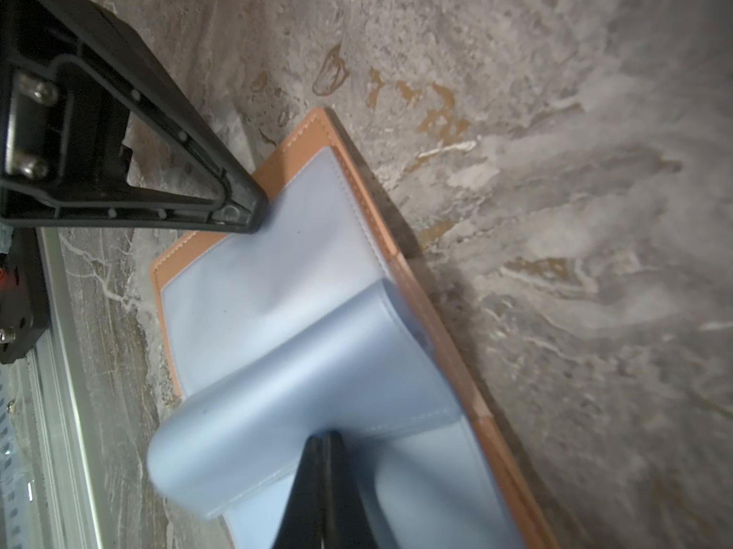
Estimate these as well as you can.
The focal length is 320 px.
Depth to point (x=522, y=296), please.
I'd say 8.6 centimetres.
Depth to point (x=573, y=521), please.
I'd say 8.1 centimetres.
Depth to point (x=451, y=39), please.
I'd say 9.5 centimetres.
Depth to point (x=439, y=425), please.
I'd say 8.6 centimetres.
